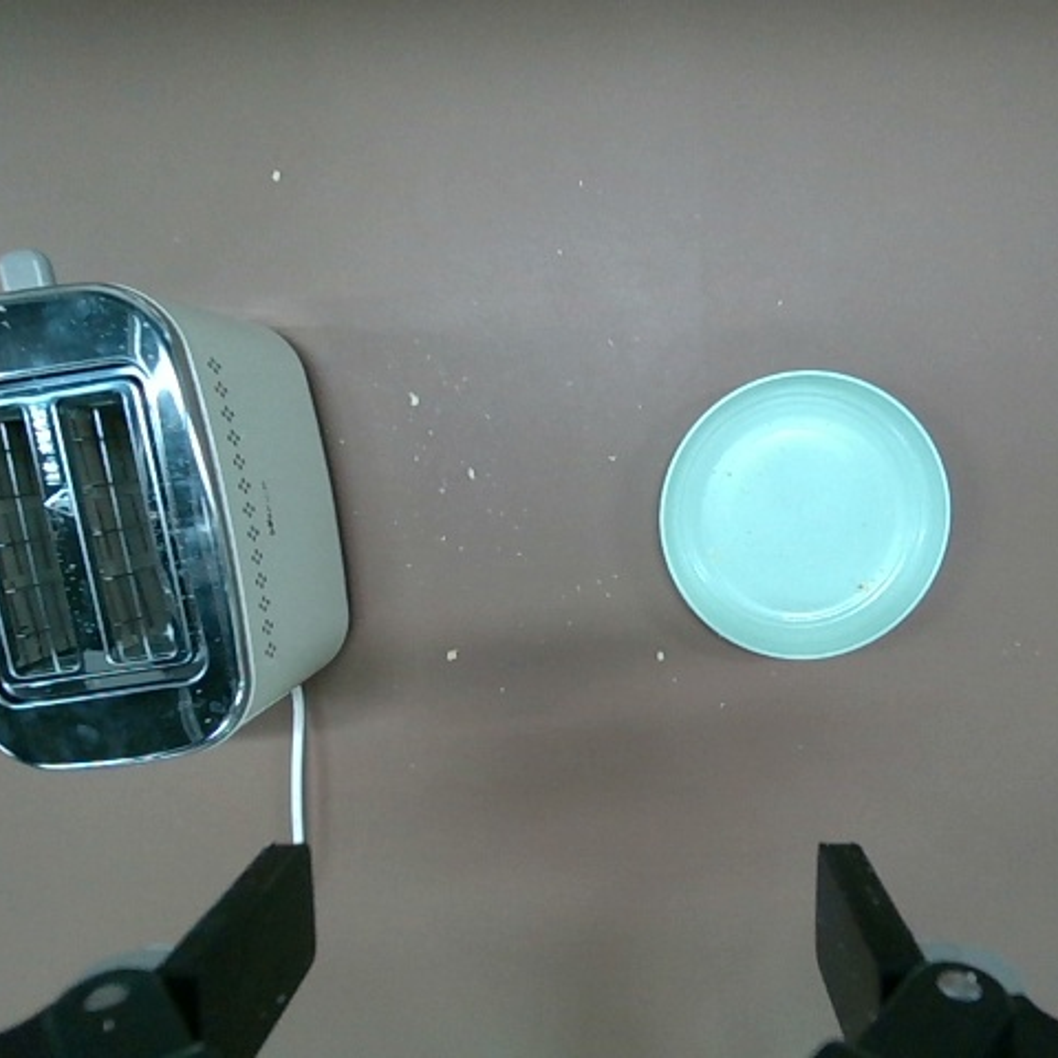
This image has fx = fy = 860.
Q1. Grasp planning: width of the plate at (803, 505)?
a) 5.5 in b) 7.7 in
A1. b

Q2. How far do you reckon the toaster at (122, 486) is from the plate at (803, 505)?
a) 57.7 in b) 30.8 in c) 108.3 in d) 16.4 in
A2. d

Q3. What's the depth to the plate at (803, 505)?
a) 40.7 in b) 23.4 in
A3. b

Q4. please estimate depth for the toaster
a) 38.6 in b) 8.3 in c) 83.1 in d) 17.9 in
A4. d

